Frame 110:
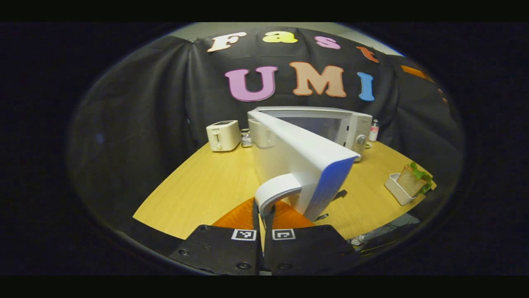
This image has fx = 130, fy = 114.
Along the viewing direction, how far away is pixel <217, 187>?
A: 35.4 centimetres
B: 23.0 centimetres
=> A
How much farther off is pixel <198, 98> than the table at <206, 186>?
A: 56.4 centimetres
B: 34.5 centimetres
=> B
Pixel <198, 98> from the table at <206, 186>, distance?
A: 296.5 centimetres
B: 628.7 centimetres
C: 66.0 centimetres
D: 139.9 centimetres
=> C
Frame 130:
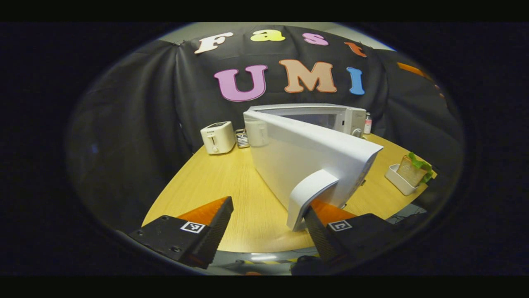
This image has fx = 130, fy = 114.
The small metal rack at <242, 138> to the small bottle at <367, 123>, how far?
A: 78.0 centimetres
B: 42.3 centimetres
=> A
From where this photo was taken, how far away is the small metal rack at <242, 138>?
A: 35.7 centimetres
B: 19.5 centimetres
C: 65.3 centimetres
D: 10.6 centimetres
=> C
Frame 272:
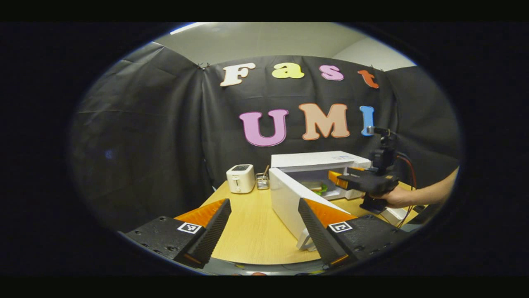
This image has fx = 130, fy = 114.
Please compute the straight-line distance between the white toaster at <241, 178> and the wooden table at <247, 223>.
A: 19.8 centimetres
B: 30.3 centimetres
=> B
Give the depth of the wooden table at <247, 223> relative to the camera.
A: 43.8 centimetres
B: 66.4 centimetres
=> A
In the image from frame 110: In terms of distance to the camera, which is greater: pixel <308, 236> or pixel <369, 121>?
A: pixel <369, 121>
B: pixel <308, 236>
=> A
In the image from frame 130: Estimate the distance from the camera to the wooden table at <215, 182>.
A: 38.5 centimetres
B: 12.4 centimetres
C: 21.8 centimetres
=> A
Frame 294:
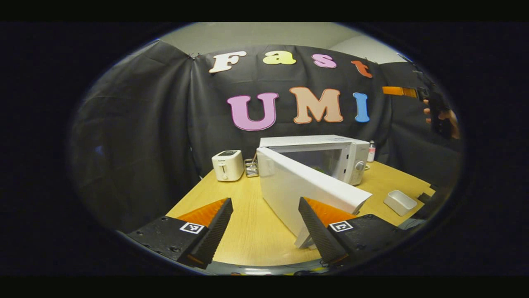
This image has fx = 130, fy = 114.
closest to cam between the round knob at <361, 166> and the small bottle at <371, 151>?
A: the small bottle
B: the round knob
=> B
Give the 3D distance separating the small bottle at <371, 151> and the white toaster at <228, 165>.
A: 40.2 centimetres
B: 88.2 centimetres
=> B
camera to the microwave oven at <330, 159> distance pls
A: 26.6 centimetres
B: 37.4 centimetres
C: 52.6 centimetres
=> C
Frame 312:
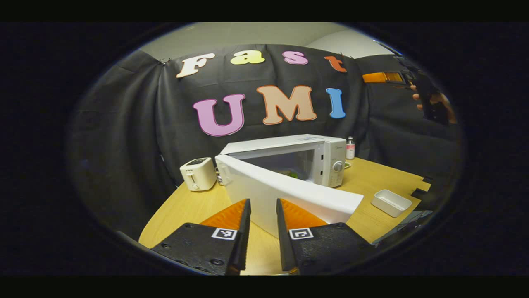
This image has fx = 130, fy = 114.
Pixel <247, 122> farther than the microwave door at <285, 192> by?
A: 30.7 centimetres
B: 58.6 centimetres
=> B
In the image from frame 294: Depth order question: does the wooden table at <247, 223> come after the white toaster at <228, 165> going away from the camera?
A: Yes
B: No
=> B
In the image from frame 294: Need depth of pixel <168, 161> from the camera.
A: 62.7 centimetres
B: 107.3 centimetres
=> A
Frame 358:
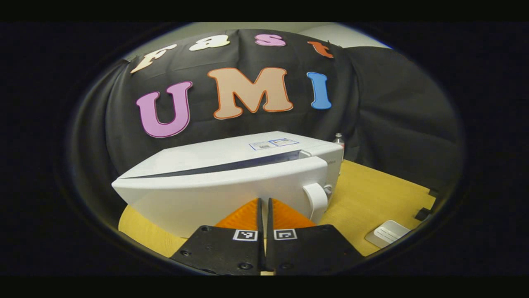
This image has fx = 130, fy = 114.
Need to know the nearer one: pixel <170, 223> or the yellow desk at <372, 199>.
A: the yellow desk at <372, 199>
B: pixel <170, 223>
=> B
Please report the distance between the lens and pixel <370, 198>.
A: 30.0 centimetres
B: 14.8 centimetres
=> A
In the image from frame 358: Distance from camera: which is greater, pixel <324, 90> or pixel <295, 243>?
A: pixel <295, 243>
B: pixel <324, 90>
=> B
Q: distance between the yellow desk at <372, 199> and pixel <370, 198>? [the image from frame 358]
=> 0.9 centimetres.
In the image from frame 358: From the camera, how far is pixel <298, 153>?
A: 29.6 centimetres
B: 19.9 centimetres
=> B
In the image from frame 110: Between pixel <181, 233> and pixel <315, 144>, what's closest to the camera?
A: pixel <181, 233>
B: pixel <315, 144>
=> B
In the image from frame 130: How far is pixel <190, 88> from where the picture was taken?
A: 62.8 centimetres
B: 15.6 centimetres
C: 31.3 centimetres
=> A
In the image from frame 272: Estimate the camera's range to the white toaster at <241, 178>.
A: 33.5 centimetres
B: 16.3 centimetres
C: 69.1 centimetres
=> C
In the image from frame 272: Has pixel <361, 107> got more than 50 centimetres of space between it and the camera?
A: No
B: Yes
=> B
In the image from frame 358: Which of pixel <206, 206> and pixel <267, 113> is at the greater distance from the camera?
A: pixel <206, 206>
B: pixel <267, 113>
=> B
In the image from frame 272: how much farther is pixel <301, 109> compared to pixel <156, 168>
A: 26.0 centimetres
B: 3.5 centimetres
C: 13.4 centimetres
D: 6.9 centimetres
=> A
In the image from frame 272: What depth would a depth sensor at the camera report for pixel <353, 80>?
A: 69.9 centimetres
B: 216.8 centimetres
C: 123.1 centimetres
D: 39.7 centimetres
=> A
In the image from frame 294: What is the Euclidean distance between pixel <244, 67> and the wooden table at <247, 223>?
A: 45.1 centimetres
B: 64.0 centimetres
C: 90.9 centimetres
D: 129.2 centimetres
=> C
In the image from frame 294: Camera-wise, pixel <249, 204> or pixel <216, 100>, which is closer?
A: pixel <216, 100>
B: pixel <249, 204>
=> B
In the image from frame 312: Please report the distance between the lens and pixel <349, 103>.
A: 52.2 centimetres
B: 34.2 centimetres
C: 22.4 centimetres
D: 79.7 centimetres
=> D
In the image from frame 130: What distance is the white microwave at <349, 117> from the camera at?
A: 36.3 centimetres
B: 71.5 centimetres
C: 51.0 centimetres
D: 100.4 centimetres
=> A
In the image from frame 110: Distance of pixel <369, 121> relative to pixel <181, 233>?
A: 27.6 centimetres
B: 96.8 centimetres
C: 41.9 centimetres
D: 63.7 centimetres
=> D
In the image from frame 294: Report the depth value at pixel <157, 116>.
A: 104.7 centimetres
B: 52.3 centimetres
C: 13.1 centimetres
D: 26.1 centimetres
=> B
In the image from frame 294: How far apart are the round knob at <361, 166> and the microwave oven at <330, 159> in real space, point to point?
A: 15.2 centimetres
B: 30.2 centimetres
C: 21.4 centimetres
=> A
